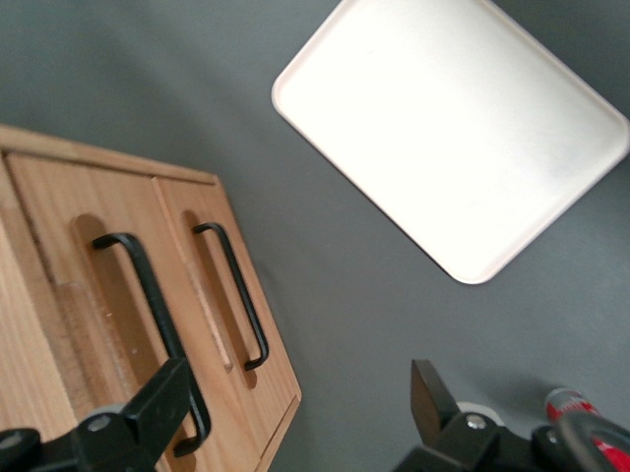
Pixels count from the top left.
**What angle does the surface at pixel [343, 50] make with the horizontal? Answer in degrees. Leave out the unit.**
0

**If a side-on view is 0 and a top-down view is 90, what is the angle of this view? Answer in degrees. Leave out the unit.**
78

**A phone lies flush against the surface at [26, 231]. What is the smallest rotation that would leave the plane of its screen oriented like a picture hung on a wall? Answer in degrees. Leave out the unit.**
11

